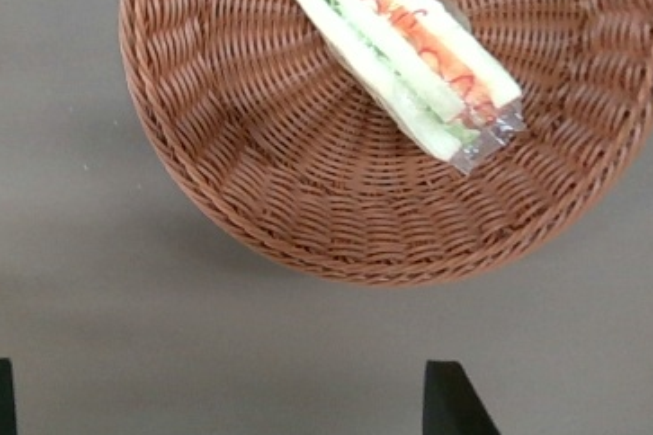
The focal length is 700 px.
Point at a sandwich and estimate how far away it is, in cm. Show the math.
Position in the image: (400, 35)
Opposite edges: (361, 82), (444, 4)
Apparent span = sqrt((444 - 361)^2 + (82 - 4)^2) = 114 px
Actual span ≈ 5.2 cm
Depth = focal length * actual span / apparent span = 700 * 5.2 / 114 = 31.9 cm
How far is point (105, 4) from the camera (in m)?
0.421
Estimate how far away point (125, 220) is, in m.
0.456
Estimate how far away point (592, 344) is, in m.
0.464
